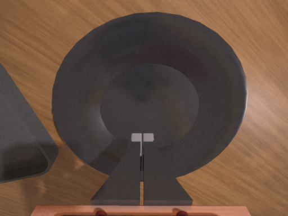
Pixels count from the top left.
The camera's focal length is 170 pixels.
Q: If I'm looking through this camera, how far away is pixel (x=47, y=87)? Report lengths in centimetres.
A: 14.6 cm
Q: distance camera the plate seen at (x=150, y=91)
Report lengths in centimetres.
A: 14.7 cm
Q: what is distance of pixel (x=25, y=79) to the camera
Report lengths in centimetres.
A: 14.2 cm
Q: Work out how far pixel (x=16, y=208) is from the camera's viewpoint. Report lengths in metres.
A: 0.234 m
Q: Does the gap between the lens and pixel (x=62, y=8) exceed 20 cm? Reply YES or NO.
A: NO
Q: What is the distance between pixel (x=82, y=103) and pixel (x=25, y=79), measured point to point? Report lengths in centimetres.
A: 5.2 cm
